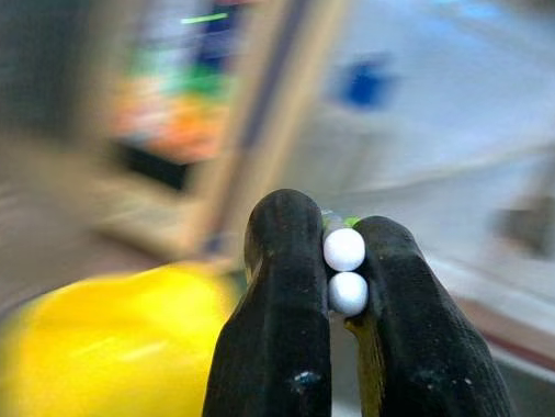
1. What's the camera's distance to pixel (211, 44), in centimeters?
Estimated at 28.3cm.
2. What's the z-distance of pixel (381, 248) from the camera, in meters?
Roughly 0.080m.
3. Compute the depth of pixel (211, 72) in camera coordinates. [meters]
Roughly 0.290m from the viewpoint.
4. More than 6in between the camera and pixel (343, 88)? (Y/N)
Y
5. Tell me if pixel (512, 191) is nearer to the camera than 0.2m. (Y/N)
N
